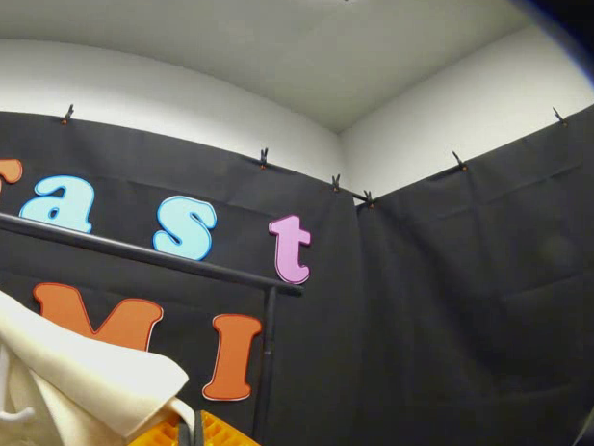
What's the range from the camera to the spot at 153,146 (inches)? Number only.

43.4

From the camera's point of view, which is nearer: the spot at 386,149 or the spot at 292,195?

spot at 292,195

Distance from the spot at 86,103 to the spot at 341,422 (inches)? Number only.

77.6

